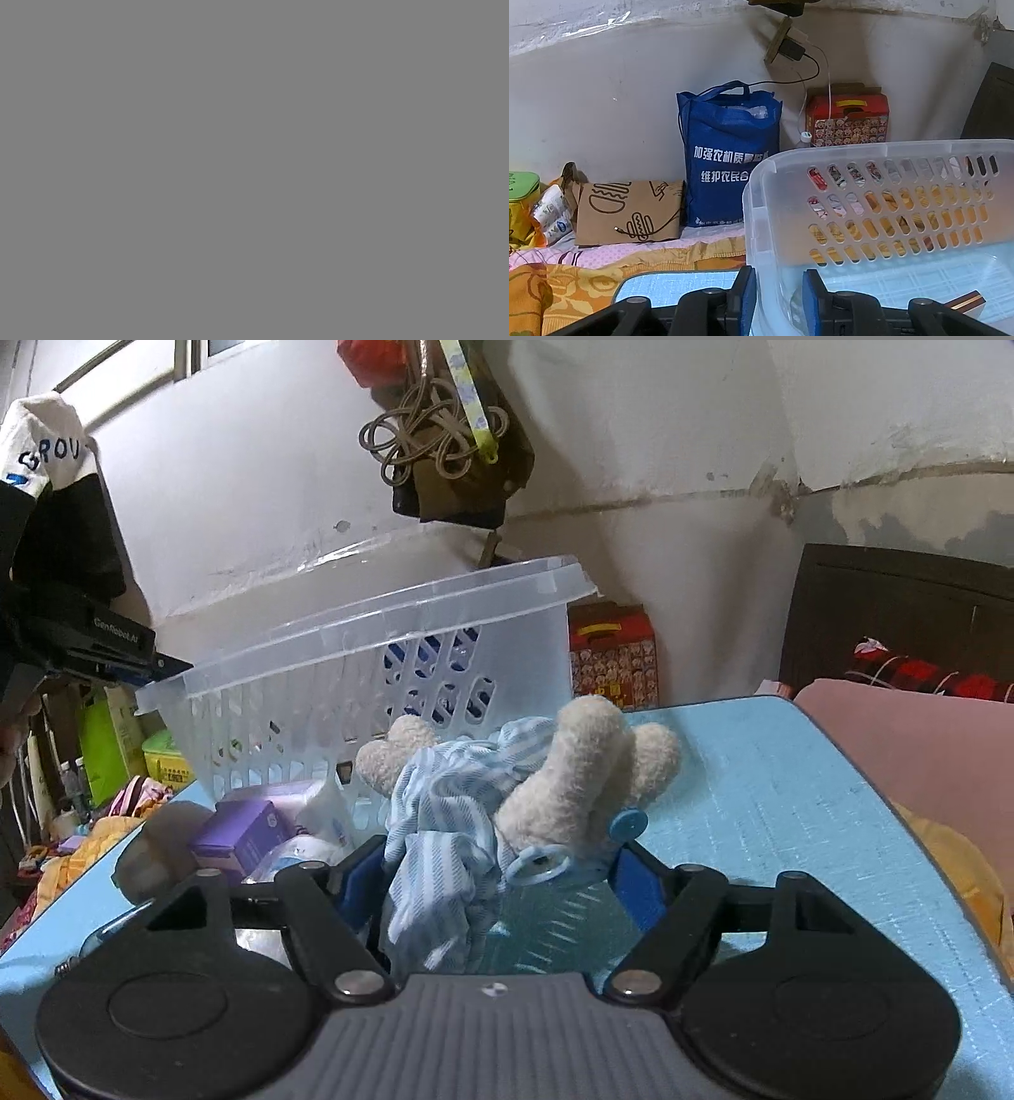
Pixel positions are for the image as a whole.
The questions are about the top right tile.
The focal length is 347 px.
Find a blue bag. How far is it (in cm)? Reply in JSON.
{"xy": [729, 152], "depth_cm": 85.6}
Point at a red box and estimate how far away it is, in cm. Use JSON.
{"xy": [849, 122], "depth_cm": 103.1}
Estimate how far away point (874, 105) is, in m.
1.04
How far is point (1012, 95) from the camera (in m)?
0.99
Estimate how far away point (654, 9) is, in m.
0.76
